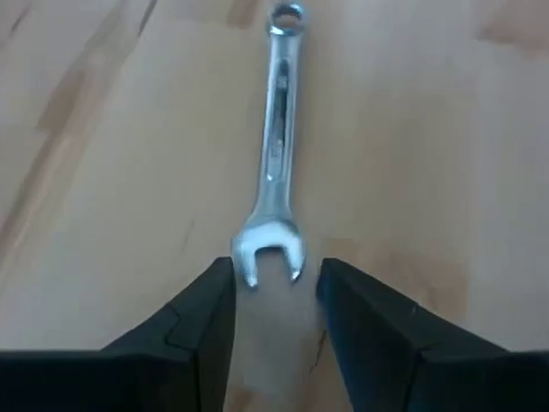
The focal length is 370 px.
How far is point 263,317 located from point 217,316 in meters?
0.04

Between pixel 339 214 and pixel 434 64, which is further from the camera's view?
pixel 434 64

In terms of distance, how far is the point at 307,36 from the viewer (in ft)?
0.48

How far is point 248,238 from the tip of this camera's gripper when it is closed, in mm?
14

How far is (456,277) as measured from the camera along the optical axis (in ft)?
0.36

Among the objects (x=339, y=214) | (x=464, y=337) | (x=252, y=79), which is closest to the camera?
(x=464, y=337)

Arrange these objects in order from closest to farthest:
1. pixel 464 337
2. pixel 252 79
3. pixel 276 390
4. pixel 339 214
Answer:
pixel 464 337
pixel 276 390
pixel 339 214
pixel 252 79

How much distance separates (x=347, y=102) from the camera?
13.5cm

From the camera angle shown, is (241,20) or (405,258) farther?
(241,20)

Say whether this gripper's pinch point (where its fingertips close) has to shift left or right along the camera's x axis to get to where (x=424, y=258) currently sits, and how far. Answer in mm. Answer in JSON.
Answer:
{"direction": "right", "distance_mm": 43}

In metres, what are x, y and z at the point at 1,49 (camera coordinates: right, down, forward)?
(-0.112, -0.064, 0.143)

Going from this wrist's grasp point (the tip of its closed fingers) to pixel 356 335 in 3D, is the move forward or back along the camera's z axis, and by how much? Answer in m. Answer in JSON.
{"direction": "back", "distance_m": 0.028}

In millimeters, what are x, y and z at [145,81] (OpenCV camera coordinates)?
(-49, -47, 138)

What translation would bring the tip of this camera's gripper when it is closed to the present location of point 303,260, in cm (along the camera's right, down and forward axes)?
(0.7, -0.4, 0.1)

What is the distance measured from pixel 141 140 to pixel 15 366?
0.10m

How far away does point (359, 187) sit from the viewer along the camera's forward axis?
0.12 m

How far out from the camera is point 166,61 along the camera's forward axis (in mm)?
142

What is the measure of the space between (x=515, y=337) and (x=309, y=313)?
0.184 ft

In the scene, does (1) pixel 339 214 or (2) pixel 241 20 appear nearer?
(1) pixel 339 214

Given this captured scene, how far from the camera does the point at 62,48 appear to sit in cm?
14.4

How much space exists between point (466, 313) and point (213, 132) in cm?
9.6

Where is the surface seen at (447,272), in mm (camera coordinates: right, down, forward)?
(50, 20, 112)

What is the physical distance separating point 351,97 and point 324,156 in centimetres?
2.7

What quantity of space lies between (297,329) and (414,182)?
2.36 inches

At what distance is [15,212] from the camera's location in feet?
0.38

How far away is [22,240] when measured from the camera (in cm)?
11.2

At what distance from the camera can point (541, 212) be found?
0.12 metres
